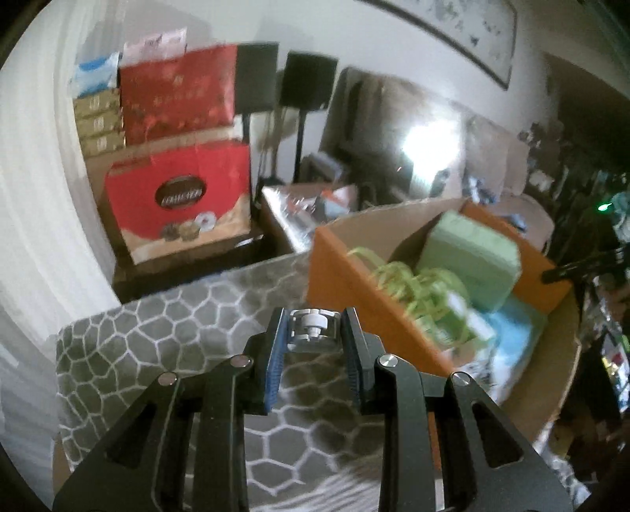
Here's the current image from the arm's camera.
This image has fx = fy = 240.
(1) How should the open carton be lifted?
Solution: Keep it level and support it from underneath so that nothing falls out of the open top.
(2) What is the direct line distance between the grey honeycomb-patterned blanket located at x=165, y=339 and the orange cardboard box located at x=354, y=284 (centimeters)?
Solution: 18.8
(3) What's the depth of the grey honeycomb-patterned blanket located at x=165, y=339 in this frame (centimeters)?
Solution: 19.8
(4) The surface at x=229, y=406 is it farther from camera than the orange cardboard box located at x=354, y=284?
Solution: no
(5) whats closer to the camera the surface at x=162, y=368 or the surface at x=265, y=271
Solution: surface at x=162, y=368
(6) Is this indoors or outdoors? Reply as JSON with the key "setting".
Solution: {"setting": "indoors"}
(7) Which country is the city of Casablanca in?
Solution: Morocco
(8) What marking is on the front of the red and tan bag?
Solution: It has a dark oval label with lighter lettering.
